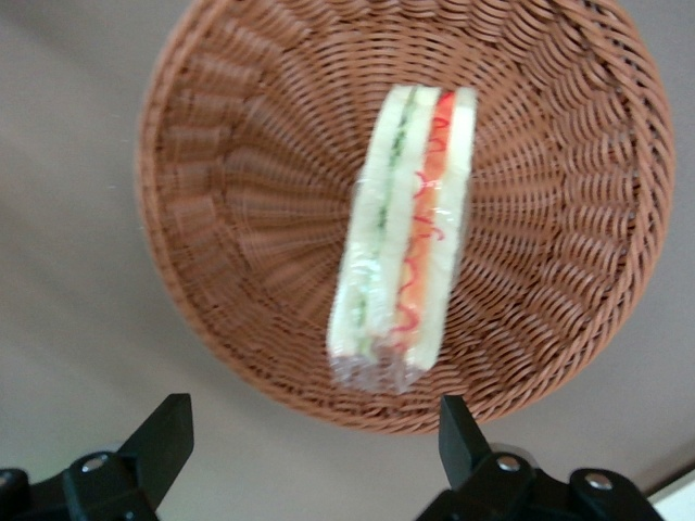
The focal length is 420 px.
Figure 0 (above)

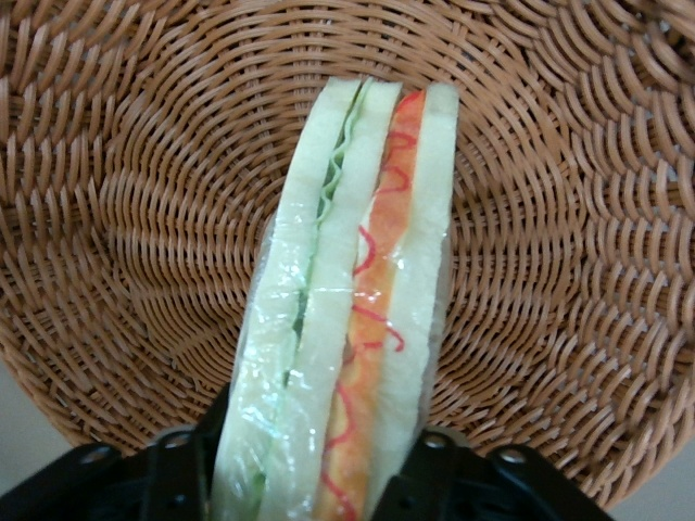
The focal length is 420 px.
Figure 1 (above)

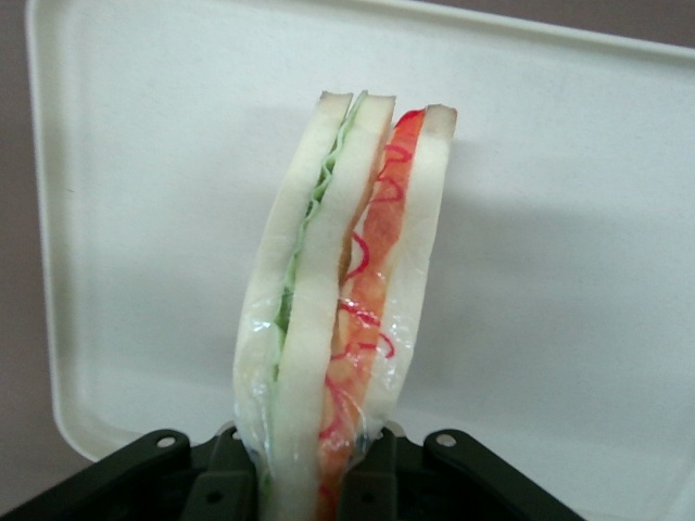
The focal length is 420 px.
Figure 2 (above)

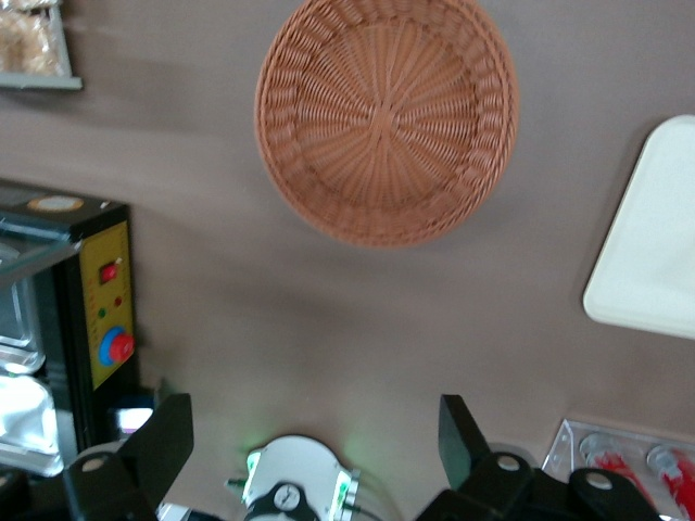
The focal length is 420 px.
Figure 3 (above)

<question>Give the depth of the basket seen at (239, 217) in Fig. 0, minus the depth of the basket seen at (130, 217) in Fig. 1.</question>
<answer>95 mm</answer>
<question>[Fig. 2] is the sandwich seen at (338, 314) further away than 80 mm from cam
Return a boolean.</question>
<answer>true</answer>
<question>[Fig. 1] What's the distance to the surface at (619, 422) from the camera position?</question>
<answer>162 mm</answer>
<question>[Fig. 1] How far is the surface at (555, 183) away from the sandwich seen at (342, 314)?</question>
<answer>112 mm</answer>
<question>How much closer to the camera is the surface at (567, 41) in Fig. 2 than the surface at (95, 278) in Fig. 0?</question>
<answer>173 mm</answer>
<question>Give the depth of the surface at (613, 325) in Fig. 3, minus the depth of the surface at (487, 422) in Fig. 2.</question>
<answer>342 mm</answer>
